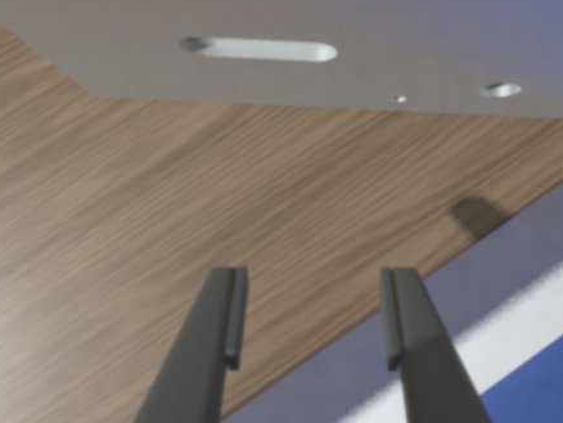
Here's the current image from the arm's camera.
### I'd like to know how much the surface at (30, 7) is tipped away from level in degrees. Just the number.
90

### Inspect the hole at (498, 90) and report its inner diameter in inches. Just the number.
0.5

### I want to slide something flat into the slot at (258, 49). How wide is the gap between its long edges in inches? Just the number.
0.5

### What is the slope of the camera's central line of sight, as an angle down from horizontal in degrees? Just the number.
84

